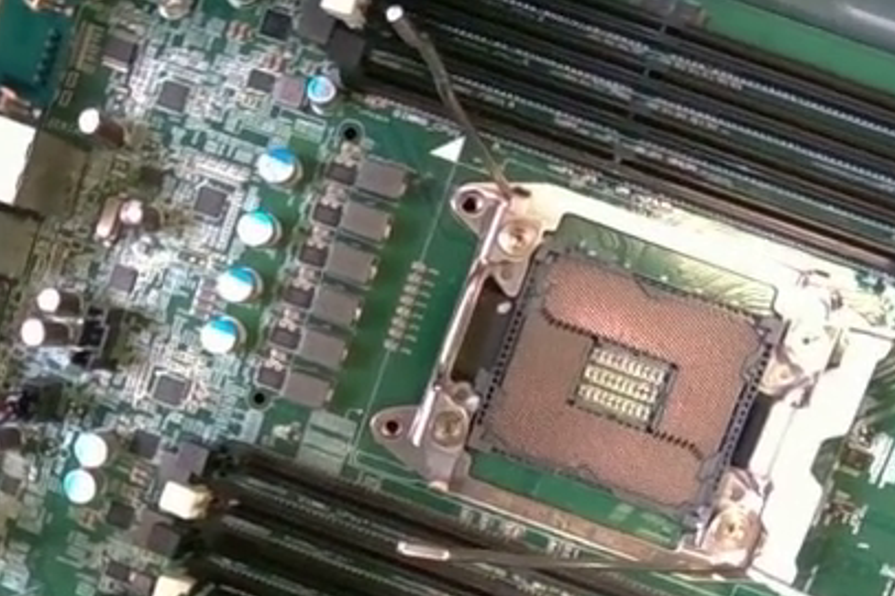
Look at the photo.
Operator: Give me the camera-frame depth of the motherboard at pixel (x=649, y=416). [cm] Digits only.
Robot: 20.4
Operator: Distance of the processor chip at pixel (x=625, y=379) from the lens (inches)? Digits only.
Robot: 8.0
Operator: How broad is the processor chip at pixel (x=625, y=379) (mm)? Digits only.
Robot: 58
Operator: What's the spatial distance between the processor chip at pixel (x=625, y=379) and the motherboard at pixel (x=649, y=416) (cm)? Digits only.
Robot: 1.0
